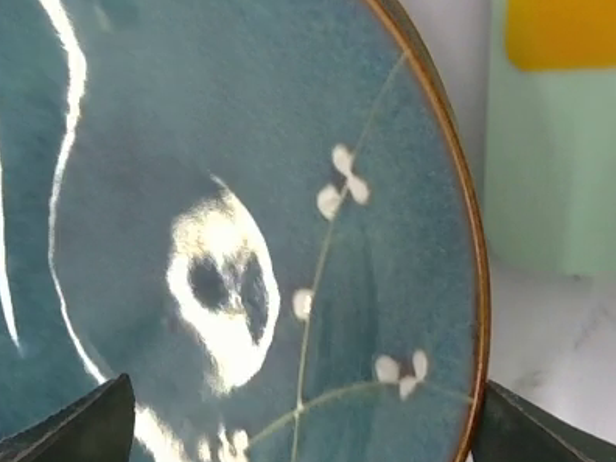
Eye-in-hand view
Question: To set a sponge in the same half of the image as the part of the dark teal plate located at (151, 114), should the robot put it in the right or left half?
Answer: left

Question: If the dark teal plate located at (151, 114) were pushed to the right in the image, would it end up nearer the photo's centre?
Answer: yes

